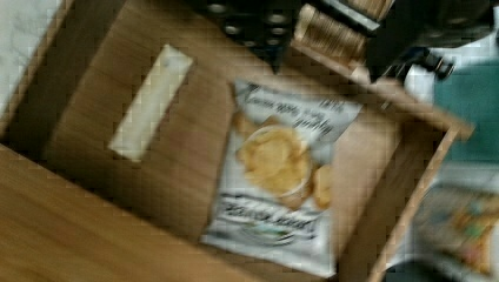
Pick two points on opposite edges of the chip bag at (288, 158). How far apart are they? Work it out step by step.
Physical size ≈ 16.9 cm
Opposite edges: (266, 259), (302, 95)
Apparent size = sqrt((302 - 266)^2 + (259 - 95)^2) = 168 px
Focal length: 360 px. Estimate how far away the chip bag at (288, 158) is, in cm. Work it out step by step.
Depth = focal length * physical size / apparent size = 360 * 16.9 / 168 = 36.2 cm
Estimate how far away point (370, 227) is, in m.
0.361
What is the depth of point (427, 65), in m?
0.344
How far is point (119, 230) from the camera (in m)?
0.293
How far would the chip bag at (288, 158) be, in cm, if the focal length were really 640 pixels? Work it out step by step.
Depth = focal length * physical size / apparent size = 640 * 16.9 / 168 = 64.4 cm
